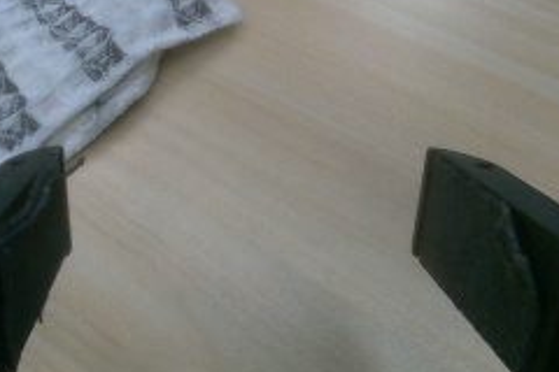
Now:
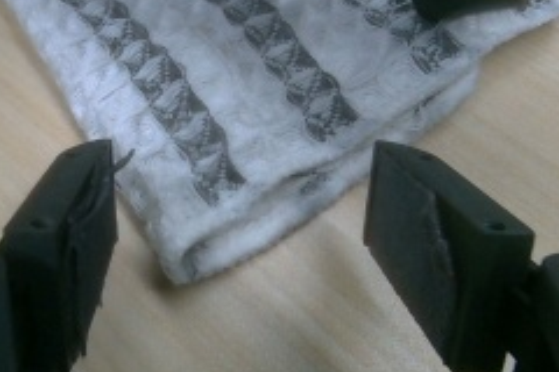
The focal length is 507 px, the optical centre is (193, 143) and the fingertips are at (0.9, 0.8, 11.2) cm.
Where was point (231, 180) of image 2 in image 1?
out of view
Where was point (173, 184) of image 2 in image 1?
out of view
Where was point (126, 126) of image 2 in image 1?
out of view
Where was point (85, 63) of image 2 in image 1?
out of view
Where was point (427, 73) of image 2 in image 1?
[96, 81]
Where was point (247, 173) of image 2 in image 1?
out of view
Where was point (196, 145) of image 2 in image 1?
out of view
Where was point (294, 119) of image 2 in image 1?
out of view
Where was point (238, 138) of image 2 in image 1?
out of view
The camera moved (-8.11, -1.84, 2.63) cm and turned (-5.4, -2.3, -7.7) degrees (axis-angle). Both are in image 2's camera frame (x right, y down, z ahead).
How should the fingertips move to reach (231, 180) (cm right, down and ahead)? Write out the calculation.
Same point in image 1: out of view, so can't triangulate
Depth by eye ≈ 12.1 cm
Right of the camera = (x - centre x) * depth / focal length = (231 - 193) * 12.1 / 507 = 0.9 cm
Down from the camera = (y - centre y) * depth / focal length = (180 - 143) * 12.1 / 507 = 0.9 cm
Offset = (right, down, depth) - fingertips = (0.9, 0.9, 12.1) - (0.9, 0.8, 11.2) = (0.0, 0.1, 0.9) cm
Would the fingertips close on that exact spot? maybe
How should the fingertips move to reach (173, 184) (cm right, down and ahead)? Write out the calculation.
Same point in image 1: out of view, so can't triangulate
Depth by eye ≈ 12.0 cm
Right of the camera = (x - centre x) * depth / focal length = (173 - 193) * 12.0 / 507 = -0.5 cm
Down from the camera = (y - centre y) * depth / focal length = (184 - 143) * 12.0 / 507 = 1.0 cm
Offset = (right, down, depth) - fingertips = (-0.5, 1.0, 12.0) - (0.9, 0.8, 11.2) = (-1.4, 0.2, 0.8) cm
Would the fingertips close on that exact spot? maybe
